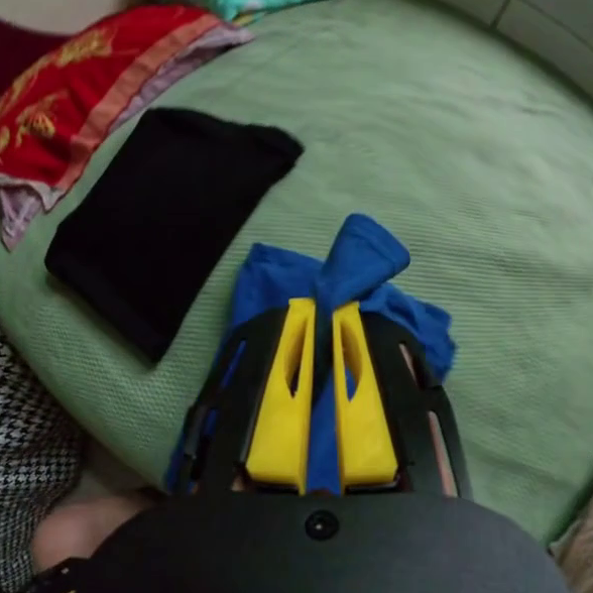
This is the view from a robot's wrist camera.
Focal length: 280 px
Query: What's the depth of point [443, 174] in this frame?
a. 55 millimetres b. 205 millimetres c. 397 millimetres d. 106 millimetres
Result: c
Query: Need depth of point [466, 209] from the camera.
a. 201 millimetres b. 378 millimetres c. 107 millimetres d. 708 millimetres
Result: b
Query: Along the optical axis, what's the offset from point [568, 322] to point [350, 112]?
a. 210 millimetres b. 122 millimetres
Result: b
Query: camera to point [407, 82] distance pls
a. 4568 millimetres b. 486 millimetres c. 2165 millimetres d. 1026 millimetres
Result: b
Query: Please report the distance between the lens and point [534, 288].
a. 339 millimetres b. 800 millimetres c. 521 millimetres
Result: a
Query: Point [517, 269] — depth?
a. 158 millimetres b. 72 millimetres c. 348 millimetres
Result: c
